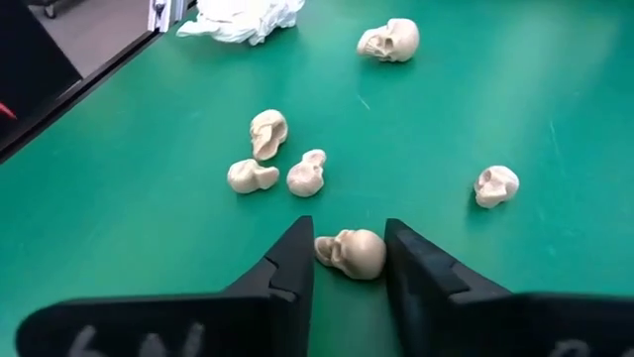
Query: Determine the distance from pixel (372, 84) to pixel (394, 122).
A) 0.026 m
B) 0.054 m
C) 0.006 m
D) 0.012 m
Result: A)
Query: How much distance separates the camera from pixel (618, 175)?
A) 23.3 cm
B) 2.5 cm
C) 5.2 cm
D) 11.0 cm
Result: D)
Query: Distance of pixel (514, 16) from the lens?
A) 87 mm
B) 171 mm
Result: B)
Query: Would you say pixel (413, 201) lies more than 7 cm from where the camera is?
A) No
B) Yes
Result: B)
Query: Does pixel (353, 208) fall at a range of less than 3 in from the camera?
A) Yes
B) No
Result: B)
